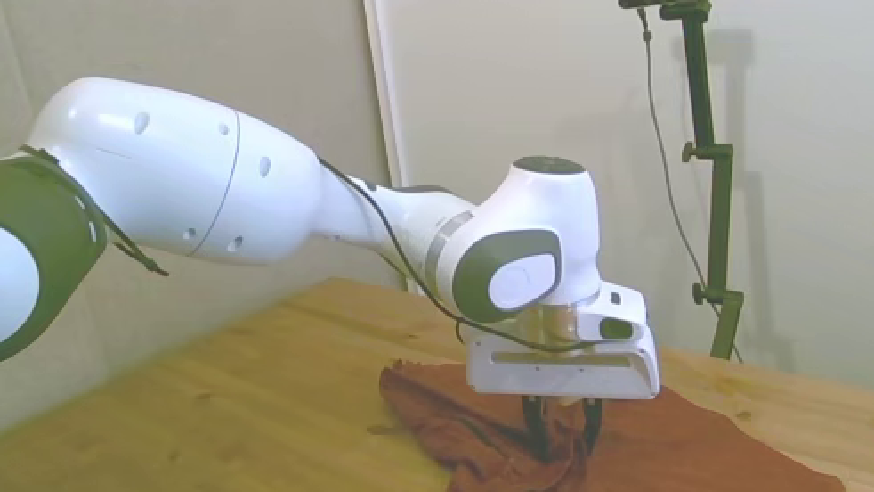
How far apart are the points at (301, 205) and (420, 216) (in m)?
0.190
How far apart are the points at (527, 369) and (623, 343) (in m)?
0.105
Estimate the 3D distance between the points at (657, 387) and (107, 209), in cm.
52.9
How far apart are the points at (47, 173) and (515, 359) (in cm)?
48.5
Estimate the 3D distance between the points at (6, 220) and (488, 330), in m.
0.475
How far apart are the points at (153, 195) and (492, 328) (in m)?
0.394
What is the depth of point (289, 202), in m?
0.490
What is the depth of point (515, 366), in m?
0.736
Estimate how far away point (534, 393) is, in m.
0.750
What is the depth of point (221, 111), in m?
0.485
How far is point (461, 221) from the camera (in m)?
0.630
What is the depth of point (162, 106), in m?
0.456
